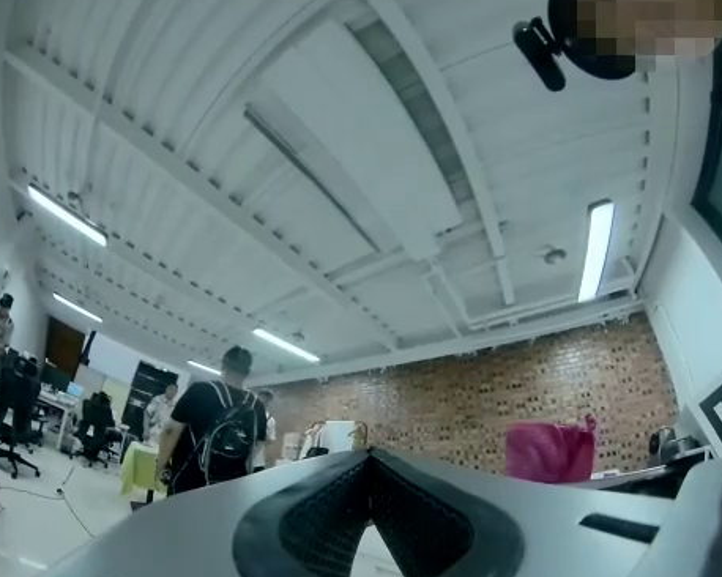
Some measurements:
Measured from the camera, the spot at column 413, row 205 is 158.8 cm away.
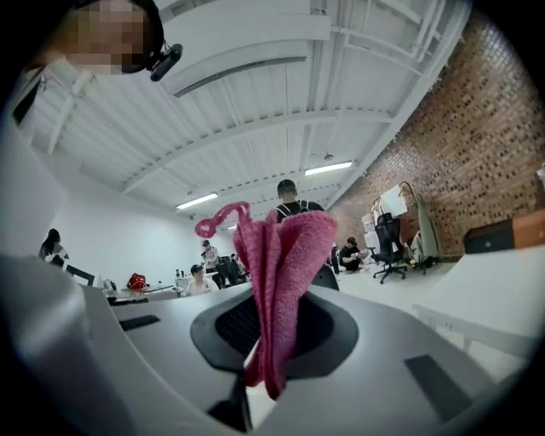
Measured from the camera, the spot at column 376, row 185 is 261.3 cm away.
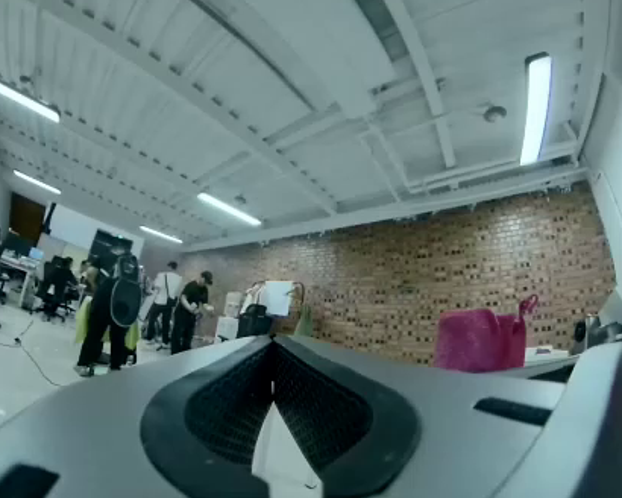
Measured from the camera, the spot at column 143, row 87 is 158.2 cm away.
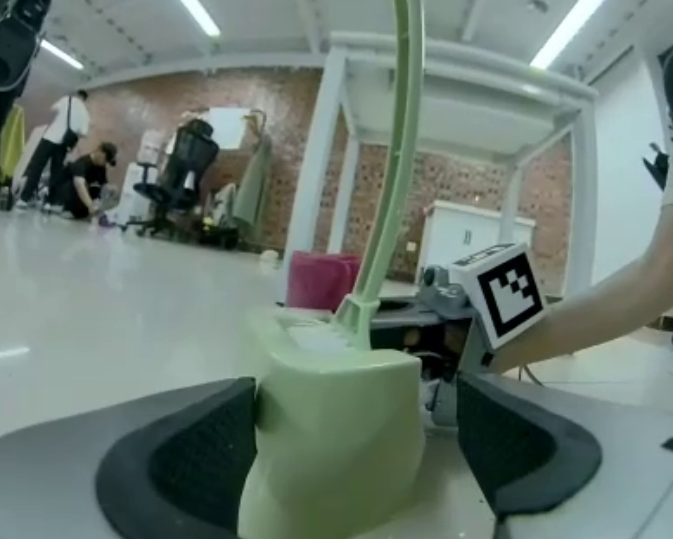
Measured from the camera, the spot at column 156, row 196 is 197.7 cm away.
